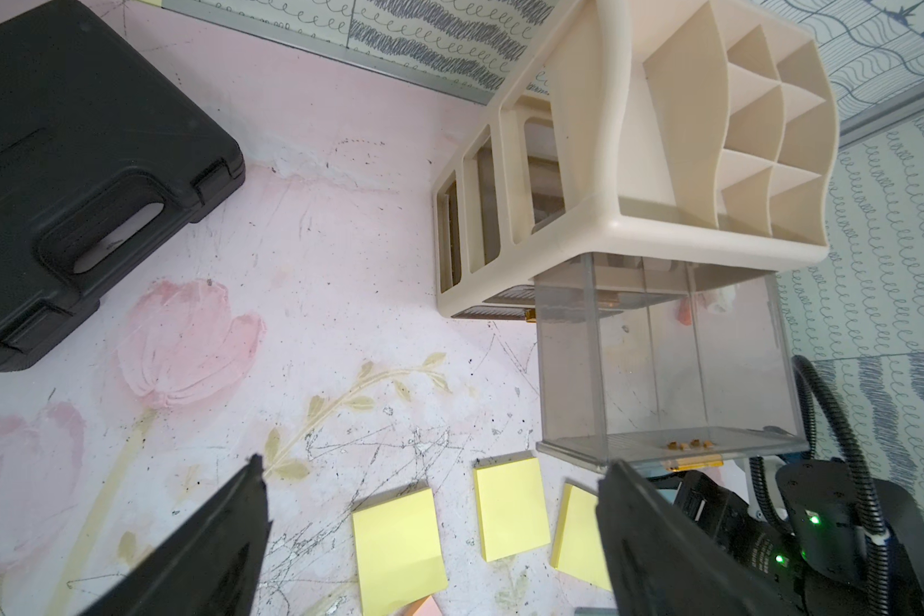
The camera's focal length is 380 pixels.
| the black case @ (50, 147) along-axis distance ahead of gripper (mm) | 227 |
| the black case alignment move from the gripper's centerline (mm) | left 286, up 38 |
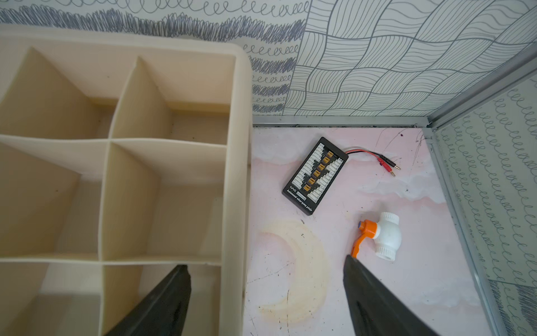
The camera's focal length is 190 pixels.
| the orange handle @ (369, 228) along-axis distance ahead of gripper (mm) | 194 |
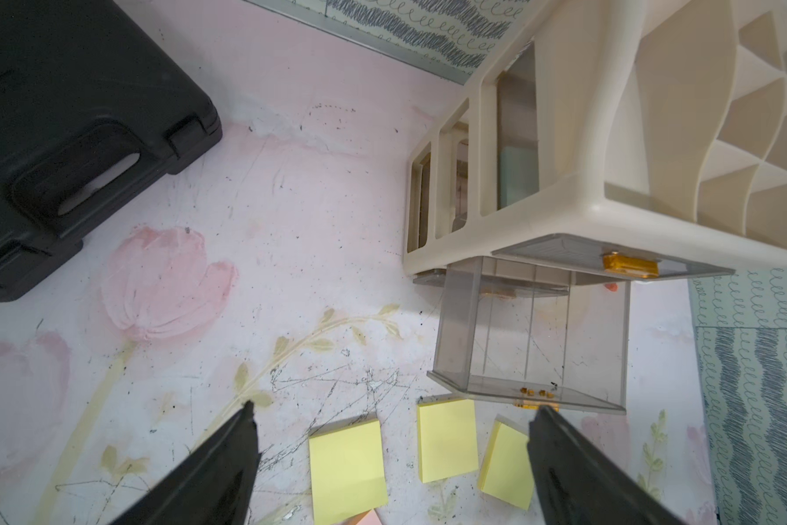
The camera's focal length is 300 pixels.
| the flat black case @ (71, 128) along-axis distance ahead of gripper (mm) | 188 |
